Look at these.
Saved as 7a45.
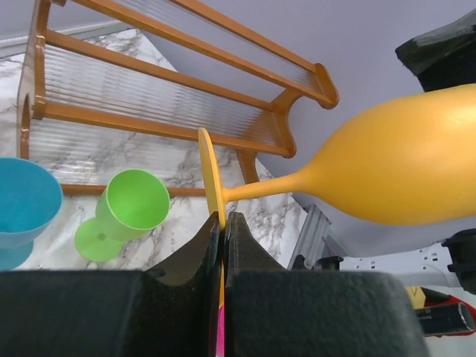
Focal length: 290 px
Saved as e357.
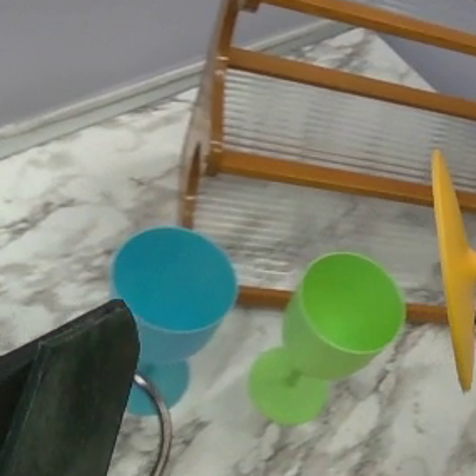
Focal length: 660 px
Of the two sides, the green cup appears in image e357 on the right.
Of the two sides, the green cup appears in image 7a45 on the left.
